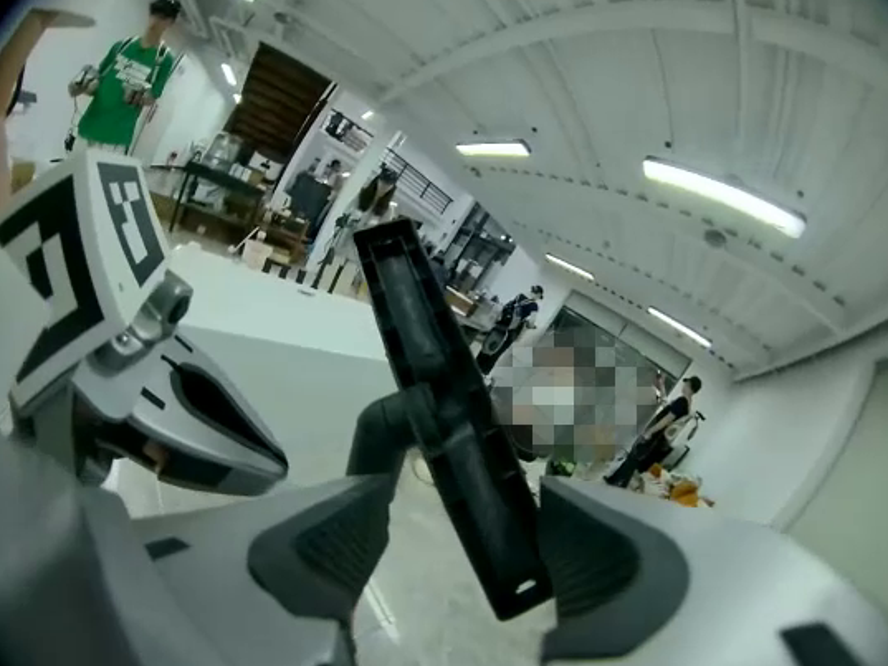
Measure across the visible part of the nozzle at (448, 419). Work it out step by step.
Actual size ≈ 4.7 cm
Endpoints: (414, 434), (490, 401)
Size in the image = √((490 − 414)² + (434 − 401)²) = 83 px
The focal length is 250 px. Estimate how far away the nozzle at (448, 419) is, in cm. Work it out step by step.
Distance from the camera = focal length × actual size ÷ size in the image = 250 × 4.7 ÷ 83 = 14.2 cm
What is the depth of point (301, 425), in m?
0.981
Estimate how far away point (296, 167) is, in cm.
286.2
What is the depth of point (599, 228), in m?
3.300
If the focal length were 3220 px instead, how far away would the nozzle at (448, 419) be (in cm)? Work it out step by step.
Distance from the camera = focal length × actual size ÷ size in the image = 3220 × 4.7 ÷ 83 = 182.3 cm
